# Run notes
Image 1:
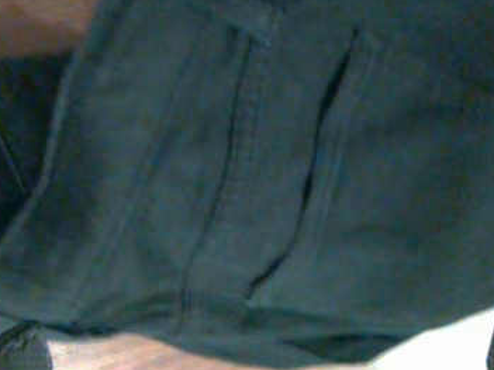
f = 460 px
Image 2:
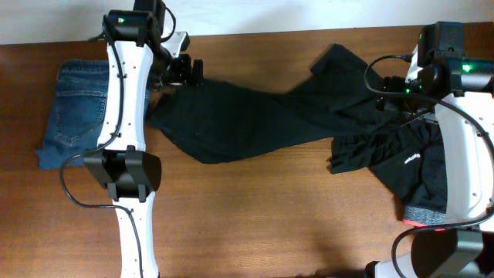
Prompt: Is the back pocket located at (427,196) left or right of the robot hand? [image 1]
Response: Right

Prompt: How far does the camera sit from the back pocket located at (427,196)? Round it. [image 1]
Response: 28 cm

